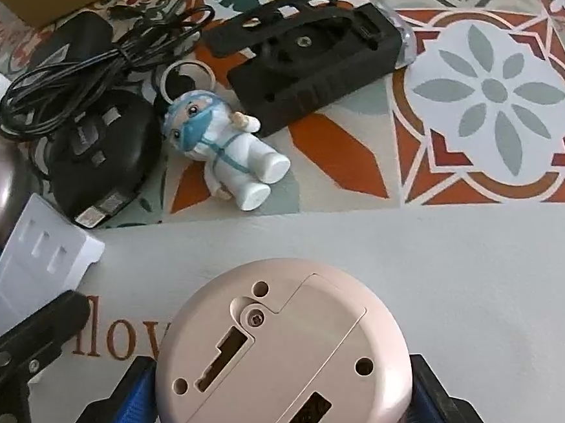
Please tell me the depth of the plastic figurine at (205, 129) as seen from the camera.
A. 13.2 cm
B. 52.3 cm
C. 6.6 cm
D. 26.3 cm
A
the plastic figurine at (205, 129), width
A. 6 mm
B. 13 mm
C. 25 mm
C
